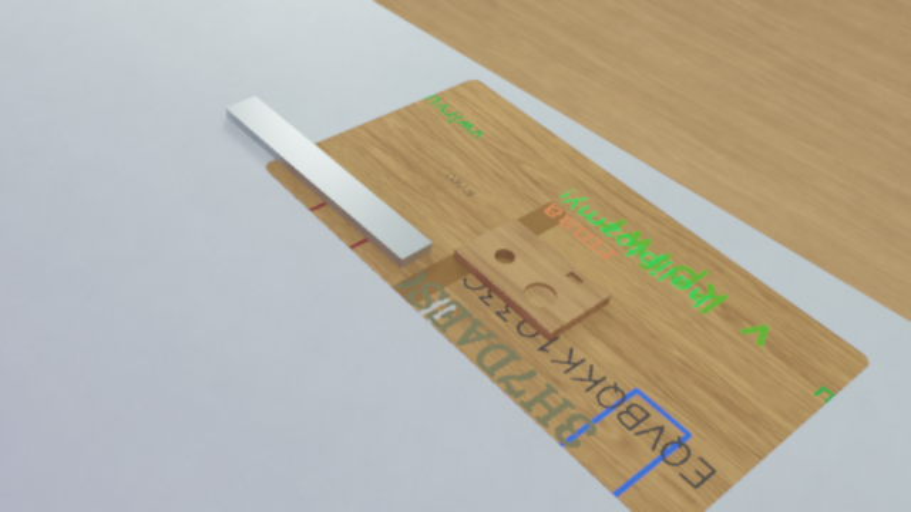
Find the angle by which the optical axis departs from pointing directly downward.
47 deg
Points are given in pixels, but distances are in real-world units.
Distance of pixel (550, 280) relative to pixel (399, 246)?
0.11 meters
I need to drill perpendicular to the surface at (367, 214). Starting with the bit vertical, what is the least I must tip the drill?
0 deg
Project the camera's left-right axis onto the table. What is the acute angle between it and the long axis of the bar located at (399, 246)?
47 deg
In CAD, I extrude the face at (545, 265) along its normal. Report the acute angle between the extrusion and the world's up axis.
0 deg
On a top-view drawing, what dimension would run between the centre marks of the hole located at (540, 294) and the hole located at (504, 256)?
0.04 meters
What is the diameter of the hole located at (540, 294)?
0.02 meters
